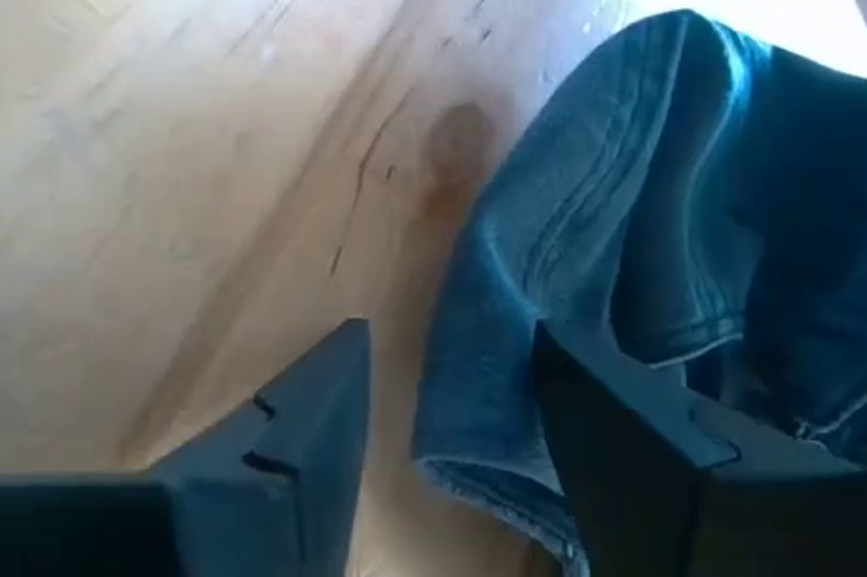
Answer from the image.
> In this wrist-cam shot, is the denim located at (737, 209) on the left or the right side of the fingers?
right
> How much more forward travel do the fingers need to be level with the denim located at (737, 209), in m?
0.033
